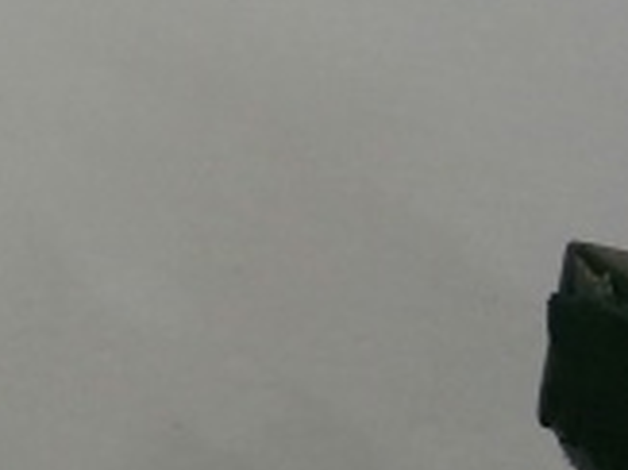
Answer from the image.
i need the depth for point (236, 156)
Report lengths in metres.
0.199 m
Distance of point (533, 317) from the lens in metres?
0.186 m
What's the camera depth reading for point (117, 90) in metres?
0.205 m
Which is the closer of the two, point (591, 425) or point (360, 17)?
point (591, 425)
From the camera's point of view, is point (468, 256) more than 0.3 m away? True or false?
false
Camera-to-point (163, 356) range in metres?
0.170 m
